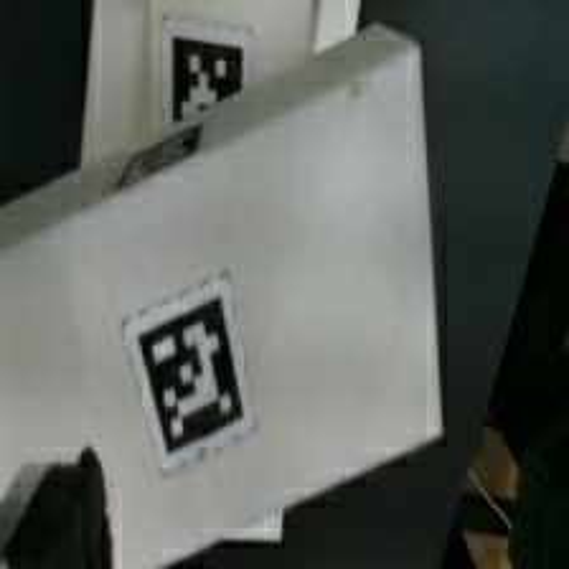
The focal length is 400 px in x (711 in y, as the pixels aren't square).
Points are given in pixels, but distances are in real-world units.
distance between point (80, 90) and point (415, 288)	8.7 inches.
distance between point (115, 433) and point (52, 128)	7.4 inches.
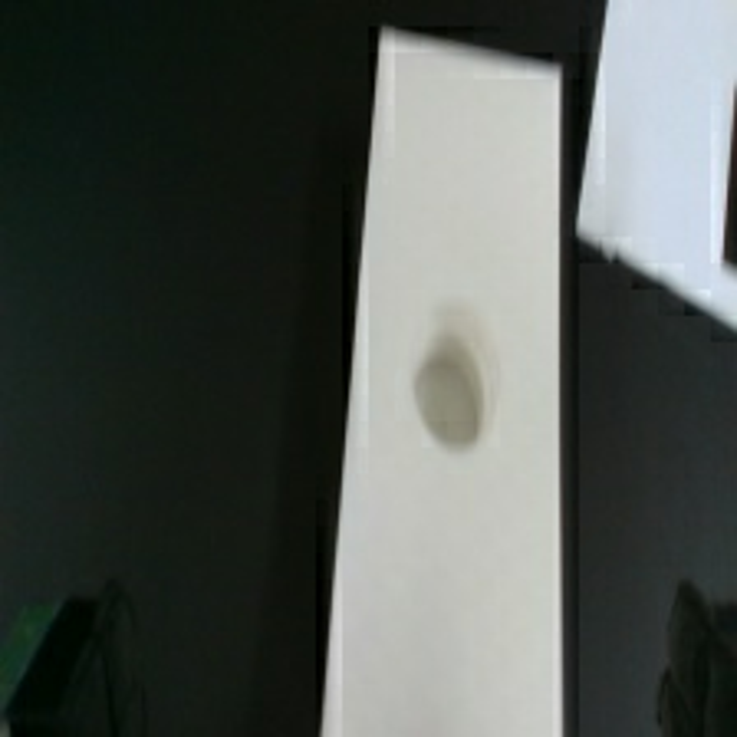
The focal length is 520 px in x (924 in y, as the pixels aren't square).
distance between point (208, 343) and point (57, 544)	2.3 inches.
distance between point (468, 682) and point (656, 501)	3.2 inches.
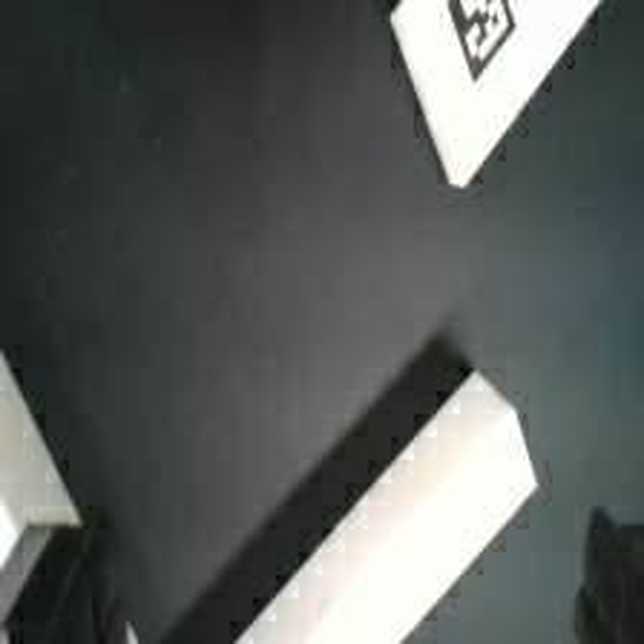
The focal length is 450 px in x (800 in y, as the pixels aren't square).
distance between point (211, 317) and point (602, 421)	6.9 inches.
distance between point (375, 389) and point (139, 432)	3.7 inches.
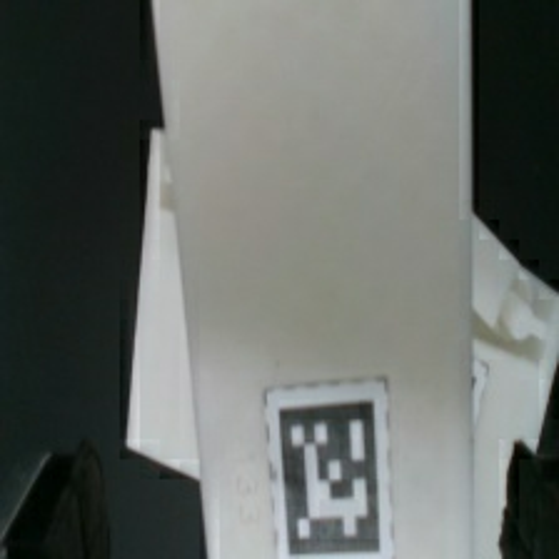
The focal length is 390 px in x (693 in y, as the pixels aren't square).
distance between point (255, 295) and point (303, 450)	0.9 inches.
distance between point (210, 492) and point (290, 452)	0.8 inches.
